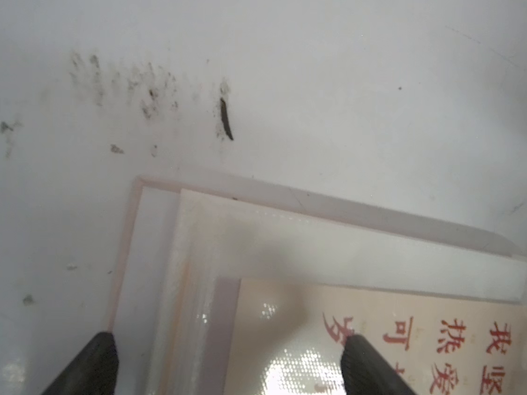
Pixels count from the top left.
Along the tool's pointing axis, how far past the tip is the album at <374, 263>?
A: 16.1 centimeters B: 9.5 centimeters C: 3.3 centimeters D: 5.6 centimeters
C
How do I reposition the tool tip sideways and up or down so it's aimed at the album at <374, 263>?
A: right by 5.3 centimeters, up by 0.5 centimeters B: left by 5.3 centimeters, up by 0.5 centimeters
A
